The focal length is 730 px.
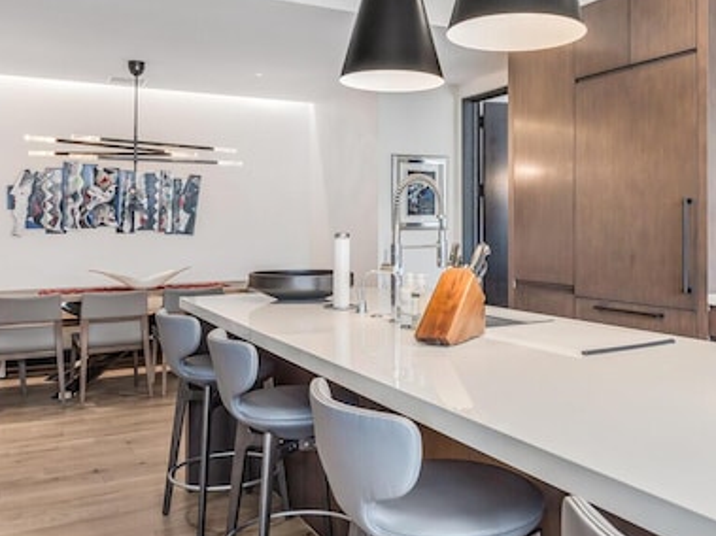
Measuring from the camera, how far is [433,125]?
6243 mm

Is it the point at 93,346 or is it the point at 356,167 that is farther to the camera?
the point at 356,167

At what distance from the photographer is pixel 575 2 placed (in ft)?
6.50

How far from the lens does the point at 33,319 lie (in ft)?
17.1

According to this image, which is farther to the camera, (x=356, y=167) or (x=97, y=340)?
(x=356, y=167)

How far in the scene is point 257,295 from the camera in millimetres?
3638

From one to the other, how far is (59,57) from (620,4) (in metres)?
3.99

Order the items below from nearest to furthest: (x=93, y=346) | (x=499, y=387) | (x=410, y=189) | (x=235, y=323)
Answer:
(x=499, y=387), (x=235, y=323), (x=93, y=346), (x=410, y=189)

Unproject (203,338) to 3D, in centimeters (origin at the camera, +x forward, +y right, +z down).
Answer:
(332, -67, 31)

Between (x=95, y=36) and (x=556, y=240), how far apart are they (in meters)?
3.20

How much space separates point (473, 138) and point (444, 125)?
0.90ft

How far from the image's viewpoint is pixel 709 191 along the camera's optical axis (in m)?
3.16

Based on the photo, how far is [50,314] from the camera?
17.2 feet

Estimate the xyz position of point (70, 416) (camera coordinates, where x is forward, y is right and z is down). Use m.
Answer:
(4.98, -1.83, 0.95)

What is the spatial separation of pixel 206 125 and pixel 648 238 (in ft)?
15.9

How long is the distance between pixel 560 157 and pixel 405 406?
9.79 ft

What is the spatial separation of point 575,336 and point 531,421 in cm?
95

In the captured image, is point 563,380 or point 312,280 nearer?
point 563,380

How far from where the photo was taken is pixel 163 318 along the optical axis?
116 inches

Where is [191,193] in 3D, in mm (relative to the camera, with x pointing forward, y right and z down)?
(7133, -1567, -720)

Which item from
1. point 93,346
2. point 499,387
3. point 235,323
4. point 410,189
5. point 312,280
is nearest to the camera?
point 499,387

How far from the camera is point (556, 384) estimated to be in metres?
1.48

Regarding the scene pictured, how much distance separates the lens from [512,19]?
88.5 inches
